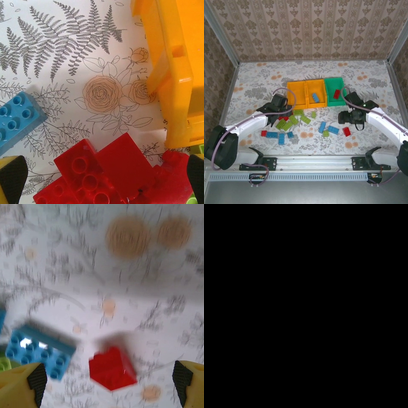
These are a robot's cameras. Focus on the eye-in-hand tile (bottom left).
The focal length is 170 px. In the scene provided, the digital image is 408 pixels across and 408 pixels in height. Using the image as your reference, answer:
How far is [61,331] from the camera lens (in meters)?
0.177

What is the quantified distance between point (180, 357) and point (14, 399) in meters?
0.152

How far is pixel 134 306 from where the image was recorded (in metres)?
0.161

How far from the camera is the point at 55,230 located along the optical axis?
15.7 cm

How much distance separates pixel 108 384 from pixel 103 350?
0.033 m

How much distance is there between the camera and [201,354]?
0.161m

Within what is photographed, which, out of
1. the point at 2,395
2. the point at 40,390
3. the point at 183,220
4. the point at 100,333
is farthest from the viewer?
the point at 100,333

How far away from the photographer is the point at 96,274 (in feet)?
0.526

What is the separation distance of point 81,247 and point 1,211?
0.280 ft

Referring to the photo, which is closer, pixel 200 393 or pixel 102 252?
pixel 200 393

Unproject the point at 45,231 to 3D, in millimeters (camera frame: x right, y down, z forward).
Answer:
(-54, -71, 159)

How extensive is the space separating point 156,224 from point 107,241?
0.152 feet

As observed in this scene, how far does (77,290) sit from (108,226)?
0.067 m

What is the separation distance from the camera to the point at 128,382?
0.165m

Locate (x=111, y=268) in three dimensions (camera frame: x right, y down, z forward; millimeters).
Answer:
(9, -35, 157)

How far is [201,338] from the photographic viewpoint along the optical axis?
0.518ft

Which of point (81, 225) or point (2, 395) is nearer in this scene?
point (2, 395)

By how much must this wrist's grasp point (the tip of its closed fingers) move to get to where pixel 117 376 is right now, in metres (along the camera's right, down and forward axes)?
(0.011, 0.033, 0.067)

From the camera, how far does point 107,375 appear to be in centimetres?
15.1

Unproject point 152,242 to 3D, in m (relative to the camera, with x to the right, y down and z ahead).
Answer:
(0.045, -0.057, 0.147)

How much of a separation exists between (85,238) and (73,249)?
15 mm

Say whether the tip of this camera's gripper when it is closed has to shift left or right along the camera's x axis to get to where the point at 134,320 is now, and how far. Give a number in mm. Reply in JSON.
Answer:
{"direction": "right", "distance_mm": 28}

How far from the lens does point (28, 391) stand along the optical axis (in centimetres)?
7.6

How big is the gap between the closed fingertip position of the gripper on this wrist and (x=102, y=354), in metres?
0.063

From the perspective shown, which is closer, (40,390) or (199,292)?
(40,390)

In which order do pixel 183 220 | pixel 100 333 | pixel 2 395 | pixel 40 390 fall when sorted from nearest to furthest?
1. pixel 2 395
2. pixel 40 390
3. pixel 183 220
4. pixel 100 333

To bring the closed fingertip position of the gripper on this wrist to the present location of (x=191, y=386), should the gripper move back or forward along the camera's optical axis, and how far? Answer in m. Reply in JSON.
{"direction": "back", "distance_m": 0.019}
